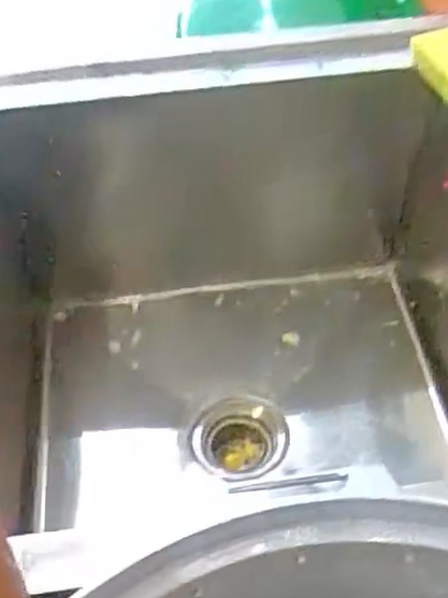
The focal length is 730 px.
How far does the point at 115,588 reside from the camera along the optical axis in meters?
0.395

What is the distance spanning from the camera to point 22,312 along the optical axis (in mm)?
961

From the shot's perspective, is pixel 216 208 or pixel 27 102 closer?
pixel 27 102

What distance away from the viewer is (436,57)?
2.618 feet

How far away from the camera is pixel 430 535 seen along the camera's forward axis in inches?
15.90

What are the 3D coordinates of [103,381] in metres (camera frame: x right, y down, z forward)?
(-0.158, 0.108, 0.956)

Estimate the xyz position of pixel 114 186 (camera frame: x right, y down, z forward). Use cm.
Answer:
(-13.2, -13.4, 90.7)

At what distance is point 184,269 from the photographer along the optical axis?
1019 mm

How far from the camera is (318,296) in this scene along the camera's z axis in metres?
1.006

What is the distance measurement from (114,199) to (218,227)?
0.468ft

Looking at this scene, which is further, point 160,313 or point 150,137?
point 160,313

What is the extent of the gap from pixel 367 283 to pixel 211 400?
0.275 metres

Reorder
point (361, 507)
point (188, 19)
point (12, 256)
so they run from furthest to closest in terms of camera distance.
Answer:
point (188, 19) → point (12, 256) → point (361, 507)

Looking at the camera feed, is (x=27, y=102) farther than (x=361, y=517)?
Yes

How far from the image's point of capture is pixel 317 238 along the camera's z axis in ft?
3.269

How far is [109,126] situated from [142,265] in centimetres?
22.1

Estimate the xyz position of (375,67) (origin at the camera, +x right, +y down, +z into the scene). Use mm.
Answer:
(170, -257, 839)

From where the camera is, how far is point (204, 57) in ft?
2.740

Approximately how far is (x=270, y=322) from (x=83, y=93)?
369 mm

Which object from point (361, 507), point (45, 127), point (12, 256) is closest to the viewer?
point (361, 507)

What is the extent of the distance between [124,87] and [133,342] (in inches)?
12.79

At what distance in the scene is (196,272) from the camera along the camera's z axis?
3.357 ft

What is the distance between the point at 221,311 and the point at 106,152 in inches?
10.37
